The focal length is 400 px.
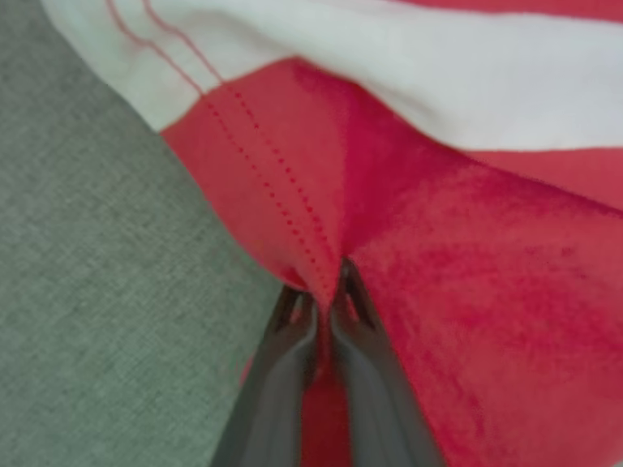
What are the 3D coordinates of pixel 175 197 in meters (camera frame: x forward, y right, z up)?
(0.099, -0.034, 0.009)

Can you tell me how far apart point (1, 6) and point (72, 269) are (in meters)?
0.064

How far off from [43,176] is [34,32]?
0.033 m

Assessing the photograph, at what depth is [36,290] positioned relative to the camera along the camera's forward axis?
97 mm

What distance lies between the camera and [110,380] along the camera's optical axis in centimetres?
10.4

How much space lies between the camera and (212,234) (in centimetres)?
10.2

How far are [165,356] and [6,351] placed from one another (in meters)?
0.038

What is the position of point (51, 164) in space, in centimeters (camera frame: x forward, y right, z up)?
(9.4, -6.2, 1.6)

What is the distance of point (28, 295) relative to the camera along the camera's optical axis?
0.097 metres

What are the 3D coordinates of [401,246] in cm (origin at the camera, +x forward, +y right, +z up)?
(10.0, 2.2, -0.3)

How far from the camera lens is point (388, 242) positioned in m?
0.100

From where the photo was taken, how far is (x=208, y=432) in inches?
4.36

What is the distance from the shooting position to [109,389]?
104 mm

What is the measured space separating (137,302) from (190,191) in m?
0.031

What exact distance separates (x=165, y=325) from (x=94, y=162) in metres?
0.044

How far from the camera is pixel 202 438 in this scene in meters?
0.111

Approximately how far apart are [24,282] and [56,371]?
0.024m

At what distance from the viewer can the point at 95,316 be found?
3.95 inches
